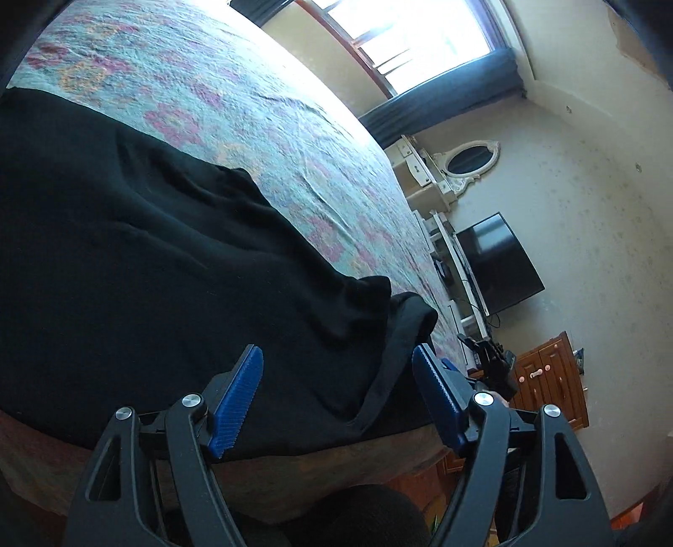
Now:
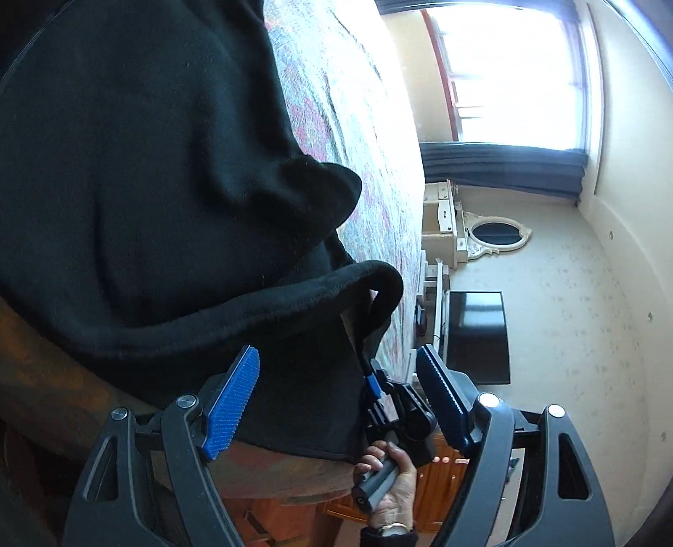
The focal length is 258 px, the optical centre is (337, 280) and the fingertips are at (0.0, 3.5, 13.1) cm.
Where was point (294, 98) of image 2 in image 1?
[307, 228]
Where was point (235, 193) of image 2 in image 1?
[343, 333]
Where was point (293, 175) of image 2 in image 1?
[357, 301]
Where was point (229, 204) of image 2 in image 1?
[344, 340]
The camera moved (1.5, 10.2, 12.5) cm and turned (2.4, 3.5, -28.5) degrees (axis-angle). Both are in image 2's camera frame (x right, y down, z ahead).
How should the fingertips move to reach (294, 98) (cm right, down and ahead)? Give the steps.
In image 1: (307, 228)
Lens distortion: too large to triangulate
Depth by eye ≈ 19.8 cm
Right of the camera ≈ -4.1 cm
Down from the camera ≈ -17.3 cm
Offset = (right, down, depth) - fingertips = (-4.1, -17.3, 19.8) - (0.0, 3.5, 13.1) = (-4.1, -20.8, 6.7) cm
Would the fingertips close on that exact spot? no
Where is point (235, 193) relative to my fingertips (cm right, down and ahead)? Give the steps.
In image 1: (343, 333)
Lens distortion: large, but it mostly cancels out here
Corrected for the turn = (343, 333) rotated by (-2.4, -3.5, 28.5) degrees = (299, 337)
Disparity in y = 337 - 193 = 144 px
Pixels from centre = 337 - 280 = 57 px
Depth = (focal length * move down - pixels from centre * move ahead) / disparity = (258 * 10.2 - 57 * 12.5) / 144 = (2631.6 - 712.5) / 144 = 1919.1 / 144 = 13.3 cm
Right of the camera ≈ -5.8 cm
Down from the camera ≈ -4.9 cm
Offset = (right, down, depth) - fingertips = (-5.8, -4.9, 13.3) - (0.0, 3.5, 13.1) = (-5.8, -8.4, 0.2) cm
Would the fingertips close on that exact spot? no
